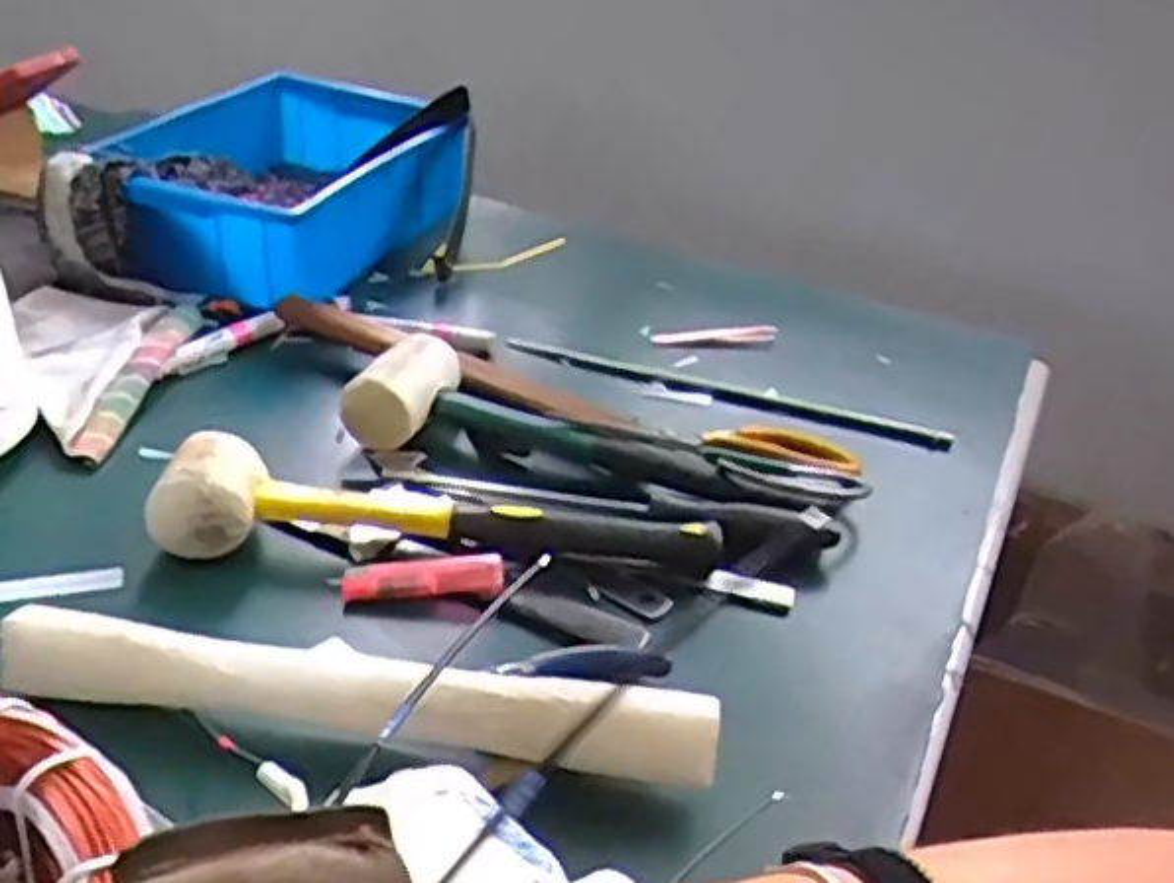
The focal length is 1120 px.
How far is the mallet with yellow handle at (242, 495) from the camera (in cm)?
57.9
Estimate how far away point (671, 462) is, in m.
0.620
